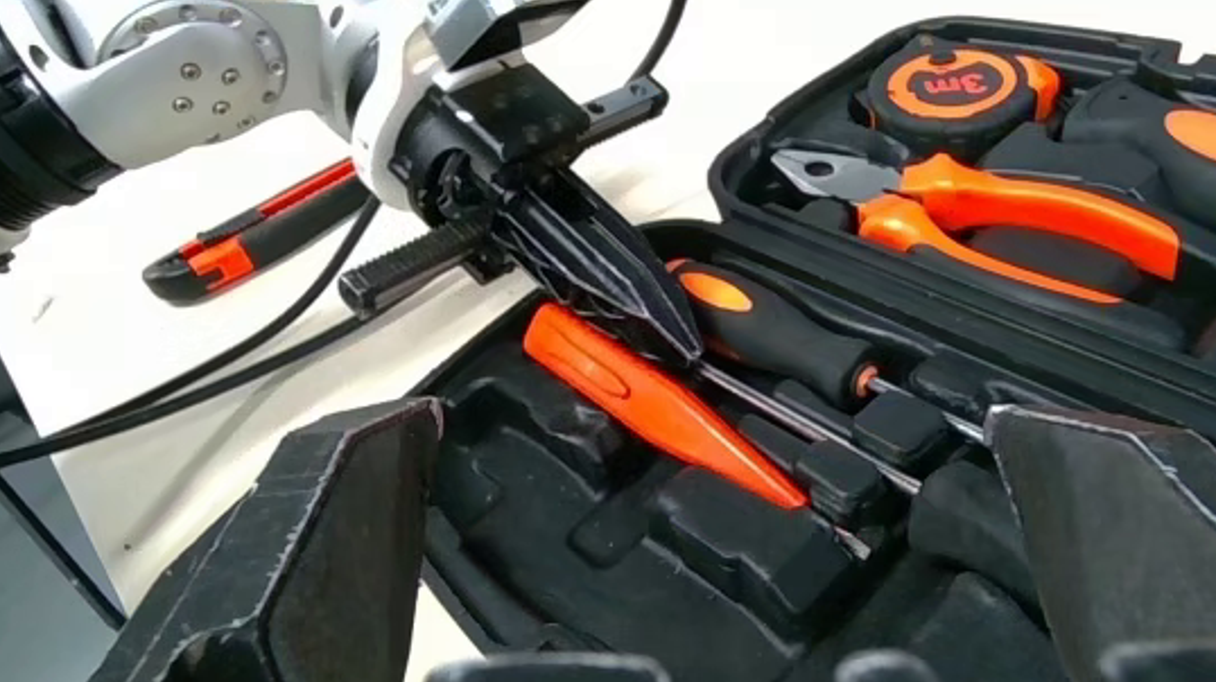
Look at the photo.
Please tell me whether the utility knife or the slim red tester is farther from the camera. The utility knife
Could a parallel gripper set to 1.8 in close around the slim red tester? Yes
